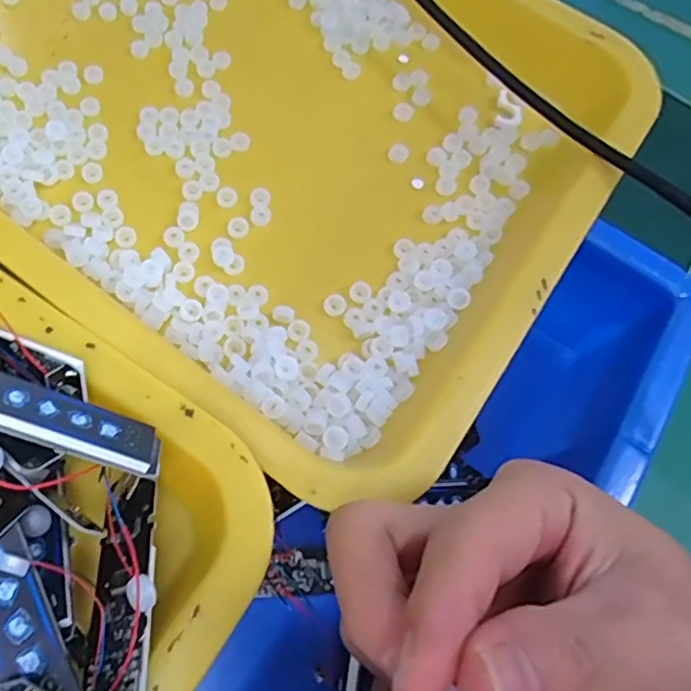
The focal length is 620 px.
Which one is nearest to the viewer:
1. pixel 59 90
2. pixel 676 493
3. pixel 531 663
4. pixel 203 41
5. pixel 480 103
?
pixel 531 663

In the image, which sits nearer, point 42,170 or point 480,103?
point 42,170

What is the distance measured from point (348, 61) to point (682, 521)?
134.5 cm

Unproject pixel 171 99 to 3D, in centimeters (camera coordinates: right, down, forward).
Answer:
(-7.9, -11.2, 27.0)

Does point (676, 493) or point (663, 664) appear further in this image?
point (676, 493)

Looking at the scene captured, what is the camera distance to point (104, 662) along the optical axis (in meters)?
0.160

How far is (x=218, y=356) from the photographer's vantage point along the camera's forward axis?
0.232m

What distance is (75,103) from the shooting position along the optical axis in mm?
256

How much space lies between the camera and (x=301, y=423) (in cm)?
23.0

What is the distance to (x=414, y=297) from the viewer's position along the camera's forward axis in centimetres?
26.3

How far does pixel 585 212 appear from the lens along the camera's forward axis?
26.5 cm

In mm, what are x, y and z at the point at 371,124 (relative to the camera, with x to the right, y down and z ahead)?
(10, -102, 293)

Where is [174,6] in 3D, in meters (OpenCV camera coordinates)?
(-0.084, -0.166, 0.290)

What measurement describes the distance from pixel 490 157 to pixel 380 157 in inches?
1.98

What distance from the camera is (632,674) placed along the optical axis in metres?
0.147

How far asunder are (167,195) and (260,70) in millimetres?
84

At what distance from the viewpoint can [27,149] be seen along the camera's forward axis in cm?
23.9

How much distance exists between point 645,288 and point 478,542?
0.198 m

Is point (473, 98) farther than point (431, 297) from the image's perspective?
Yes

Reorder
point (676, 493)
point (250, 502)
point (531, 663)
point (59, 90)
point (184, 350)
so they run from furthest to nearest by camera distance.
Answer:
1. point (676, 493)
2. point (59, 90)
3. point (184, 350)
4. point (250, 502)
5. point (531, 663)

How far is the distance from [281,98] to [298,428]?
0.155 m

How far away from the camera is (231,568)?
0.573ft

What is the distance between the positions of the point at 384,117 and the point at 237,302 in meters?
0.120
